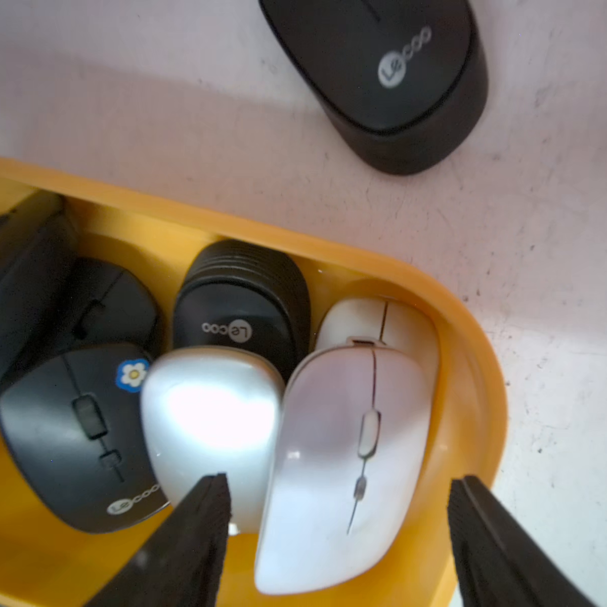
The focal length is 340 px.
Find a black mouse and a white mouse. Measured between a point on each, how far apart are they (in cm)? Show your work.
Black mouse: at (67, 412), depth ≈ 13.4 cm
White mouse: at (350, 445), depth ≈ 12.4 cm
Gap in the image plane ≈ 11.2 cm
Depth gap = 13.4 - 12.4 = 1.0 cm
Distance = sqrt(gap in the image plane^2 + depth gap^2) = sqrt(11.2^2 + 1.0^2) = 11.2 cm
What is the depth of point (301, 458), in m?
0.12
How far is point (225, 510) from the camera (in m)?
0.10
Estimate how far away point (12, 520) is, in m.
0.16
